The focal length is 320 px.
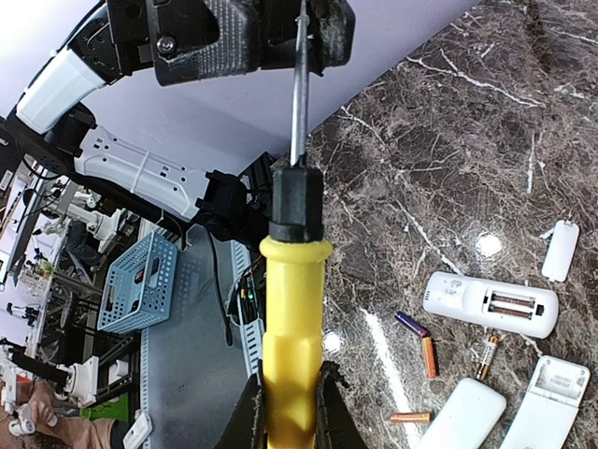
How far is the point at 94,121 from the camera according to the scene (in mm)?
373

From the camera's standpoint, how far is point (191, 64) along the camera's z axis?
4.18 inches

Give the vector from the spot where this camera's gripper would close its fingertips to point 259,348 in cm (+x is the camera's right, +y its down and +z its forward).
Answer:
(-4.6, 13.2, 35.8)

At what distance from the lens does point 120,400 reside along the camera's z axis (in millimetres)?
694

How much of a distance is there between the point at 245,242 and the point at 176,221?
0.308m

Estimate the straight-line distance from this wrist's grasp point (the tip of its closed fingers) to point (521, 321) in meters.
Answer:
0.254

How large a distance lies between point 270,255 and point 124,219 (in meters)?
1.260

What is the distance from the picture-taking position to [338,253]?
17.19 inches

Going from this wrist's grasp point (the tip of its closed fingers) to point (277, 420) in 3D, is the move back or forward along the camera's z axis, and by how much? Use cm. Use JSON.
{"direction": "back", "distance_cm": 2.7}

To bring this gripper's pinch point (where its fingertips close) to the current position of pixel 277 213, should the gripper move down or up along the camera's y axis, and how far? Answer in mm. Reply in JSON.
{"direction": "up", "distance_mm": 55}

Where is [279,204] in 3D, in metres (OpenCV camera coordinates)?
(-0.003, -0.005, 0.078)

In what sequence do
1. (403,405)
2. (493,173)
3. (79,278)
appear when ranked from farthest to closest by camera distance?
1. (79,278)
2. (493,173)
3. (403,405)

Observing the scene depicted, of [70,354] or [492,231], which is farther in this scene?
[70,354]

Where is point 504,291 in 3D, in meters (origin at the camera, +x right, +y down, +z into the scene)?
(0.204, 0.063, 0.255)

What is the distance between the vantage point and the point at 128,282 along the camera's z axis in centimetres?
82.6

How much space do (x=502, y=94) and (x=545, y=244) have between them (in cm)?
22.5

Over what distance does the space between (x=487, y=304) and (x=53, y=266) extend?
3.449 meters

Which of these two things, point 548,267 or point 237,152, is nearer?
point 548,267

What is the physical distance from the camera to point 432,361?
283 mm

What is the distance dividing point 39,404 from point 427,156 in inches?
42.84

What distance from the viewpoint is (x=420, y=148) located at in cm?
41.6

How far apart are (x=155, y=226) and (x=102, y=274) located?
254.5 cm

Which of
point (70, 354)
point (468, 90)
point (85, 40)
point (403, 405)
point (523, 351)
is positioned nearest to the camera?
point (85, 40)

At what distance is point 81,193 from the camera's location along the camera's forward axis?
3.458 ft

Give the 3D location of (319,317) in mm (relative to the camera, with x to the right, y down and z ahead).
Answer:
(8, 24, 81)

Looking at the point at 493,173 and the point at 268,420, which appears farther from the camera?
the point at 493,173

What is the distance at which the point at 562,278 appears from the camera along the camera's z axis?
0.228 metres
